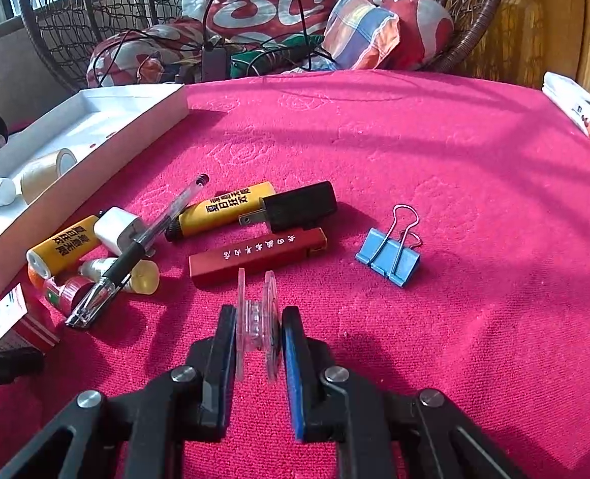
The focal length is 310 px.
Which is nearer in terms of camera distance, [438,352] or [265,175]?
[438,352]

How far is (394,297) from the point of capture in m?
0.159

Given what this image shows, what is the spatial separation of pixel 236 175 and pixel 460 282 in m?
0.182

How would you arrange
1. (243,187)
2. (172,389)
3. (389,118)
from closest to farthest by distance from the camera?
(172,389), (243,187), (389,118)

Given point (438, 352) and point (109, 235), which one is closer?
point (438, 352)

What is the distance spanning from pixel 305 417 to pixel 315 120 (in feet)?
0.920

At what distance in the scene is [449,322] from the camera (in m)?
0.145

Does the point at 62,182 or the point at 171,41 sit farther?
the point at 171,41

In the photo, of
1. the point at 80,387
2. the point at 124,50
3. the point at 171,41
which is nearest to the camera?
the point at 80,387

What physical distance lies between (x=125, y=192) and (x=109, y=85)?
34.8 centimetres

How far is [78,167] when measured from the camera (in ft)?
0.717

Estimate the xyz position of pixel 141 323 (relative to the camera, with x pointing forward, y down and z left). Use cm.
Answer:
(15.9, 4.9, 8.6)

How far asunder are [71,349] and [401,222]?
0.731 feet

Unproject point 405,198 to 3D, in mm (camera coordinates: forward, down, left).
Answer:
(210, -28, -78)

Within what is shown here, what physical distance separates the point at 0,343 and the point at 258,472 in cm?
15.1

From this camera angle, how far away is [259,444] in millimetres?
114

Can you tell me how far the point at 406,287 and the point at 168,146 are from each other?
25.9 centimetres

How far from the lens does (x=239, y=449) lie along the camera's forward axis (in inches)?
4.42

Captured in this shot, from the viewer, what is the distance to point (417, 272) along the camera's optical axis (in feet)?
0.551

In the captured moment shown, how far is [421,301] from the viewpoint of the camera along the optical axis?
6.11 inches

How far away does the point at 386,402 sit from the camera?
7.4 cm

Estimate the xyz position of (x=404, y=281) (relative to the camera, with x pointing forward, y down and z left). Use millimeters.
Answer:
(159, 22, -59)

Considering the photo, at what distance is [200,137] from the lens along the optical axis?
298mm
